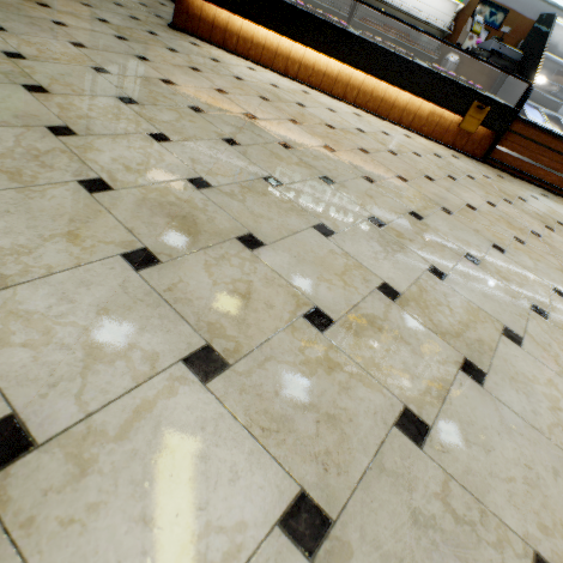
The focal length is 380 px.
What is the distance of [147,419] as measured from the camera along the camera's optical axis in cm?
92

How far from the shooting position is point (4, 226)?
120 cm

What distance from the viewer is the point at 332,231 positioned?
186cm

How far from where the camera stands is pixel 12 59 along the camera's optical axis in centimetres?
209

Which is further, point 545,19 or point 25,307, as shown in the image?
point 545,19

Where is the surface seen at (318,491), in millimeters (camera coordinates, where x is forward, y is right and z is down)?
(921, 89, 474)

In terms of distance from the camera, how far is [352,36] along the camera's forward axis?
3.84 meters

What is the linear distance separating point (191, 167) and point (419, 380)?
1.39m

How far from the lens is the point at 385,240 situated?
199 cm

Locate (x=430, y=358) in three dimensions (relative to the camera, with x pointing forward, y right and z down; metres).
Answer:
(1.40, 0.55, 0.28)

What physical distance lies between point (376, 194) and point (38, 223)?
187cm

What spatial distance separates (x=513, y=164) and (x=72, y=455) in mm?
5272

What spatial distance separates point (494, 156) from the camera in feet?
14.6

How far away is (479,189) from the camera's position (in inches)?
137

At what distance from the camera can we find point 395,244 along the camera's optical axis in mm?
1987

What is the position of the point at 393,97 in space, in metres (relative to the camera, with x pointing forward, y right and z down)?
(4.20, 1.31, -2.16)

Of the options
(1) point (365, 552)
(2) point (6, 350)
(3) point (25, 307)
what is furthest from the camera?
(3) point (25, 307)

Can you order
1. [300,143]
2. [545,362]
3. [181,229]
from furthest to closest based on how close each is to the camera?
[300,143]
[545,362]
[181,229]

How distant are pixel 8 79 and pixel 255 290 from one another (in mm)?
1696

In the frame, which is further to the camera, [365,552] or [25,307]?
[25,307]

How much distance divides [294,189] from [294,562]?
1644mm

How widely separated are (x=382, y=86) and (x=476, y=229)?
8.01 ft
